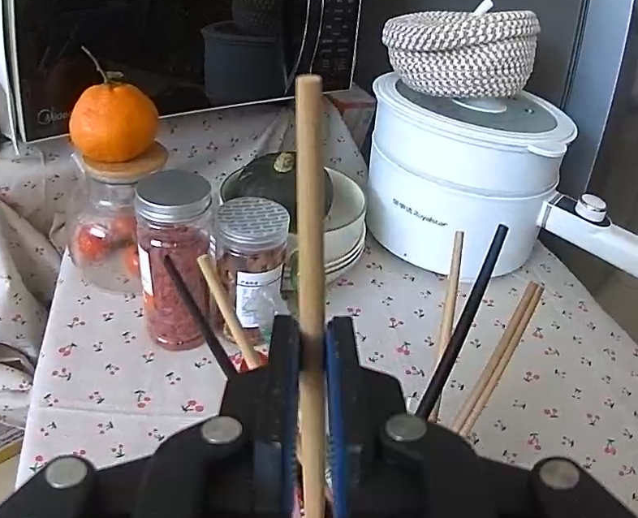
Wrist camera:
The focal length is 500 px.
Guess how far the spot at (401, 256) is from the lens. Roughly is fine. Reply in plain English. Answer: From where the picture was taken, the spot at (401, 256) is about 54 centimetres away.
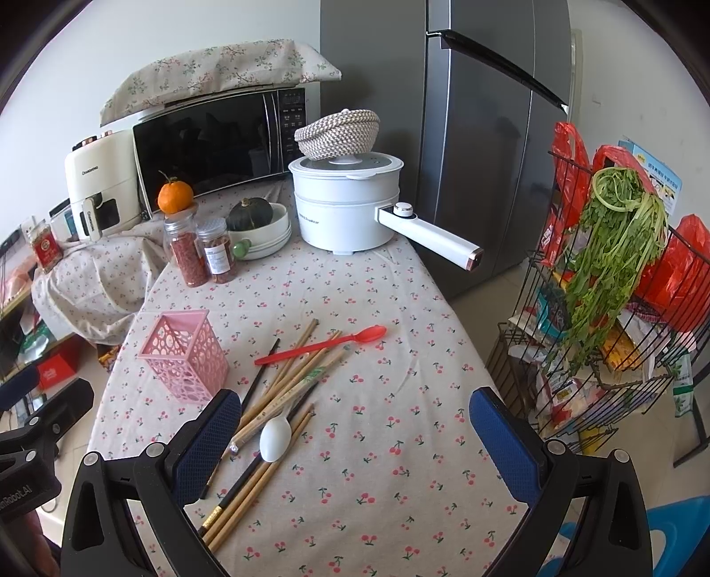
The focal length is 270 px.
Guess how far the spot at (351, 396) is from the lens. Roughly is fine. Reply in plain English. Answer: From where the picture was taken, the spot at (351, 396) is about 32 centimetres away.
